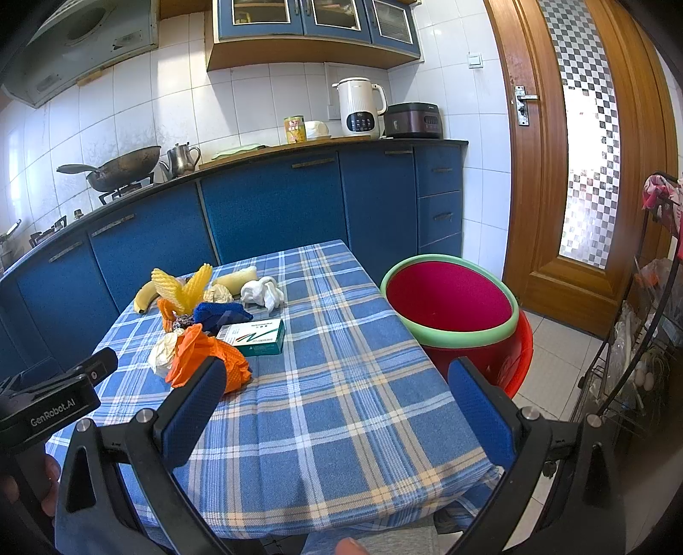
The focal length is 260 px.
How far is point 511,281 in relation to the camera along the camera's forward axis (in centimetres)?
109.7

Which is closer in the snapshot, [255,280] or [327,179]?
[255,280]

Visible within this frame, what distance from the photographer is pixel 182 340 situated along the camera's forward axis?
257 millimetres

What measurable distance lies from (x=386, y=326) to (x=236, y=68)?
1355 millimetres

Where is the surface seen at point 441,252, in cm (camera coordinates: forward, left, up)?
(132.0, -54.3, 15.8)

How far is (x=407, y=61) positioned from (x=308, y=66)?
0.594 m

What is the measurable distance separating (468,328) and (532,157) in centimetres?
84.2

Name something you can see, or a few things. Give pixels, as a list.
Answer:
- wooden door [563,147]
- wire rack [640,342]

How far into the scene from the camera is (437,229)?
48.82 inches

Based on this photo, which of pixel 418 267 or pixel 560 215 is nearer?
pixel 418 267

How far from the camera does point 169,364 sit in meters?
0.249

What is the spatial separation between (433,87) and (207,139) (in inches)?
48.11

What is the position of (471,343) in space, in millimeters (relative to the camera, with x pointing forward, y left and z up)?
(306, -172, -80)

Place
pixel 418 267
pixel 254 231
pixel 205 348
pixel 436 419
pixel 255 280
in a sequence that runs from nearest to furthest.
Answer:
pixel 436 419, pixel 205 348, pixel 255 280, pixel 418 267, pixel 254 231

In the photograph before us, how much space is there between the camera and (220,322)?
33.3 centimetres

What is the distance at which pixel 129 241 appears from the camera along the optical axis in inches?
22.22

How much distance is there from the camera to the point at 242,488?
0.155 metres

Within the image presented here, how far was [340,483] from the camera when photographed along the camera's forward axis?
0.523 ft
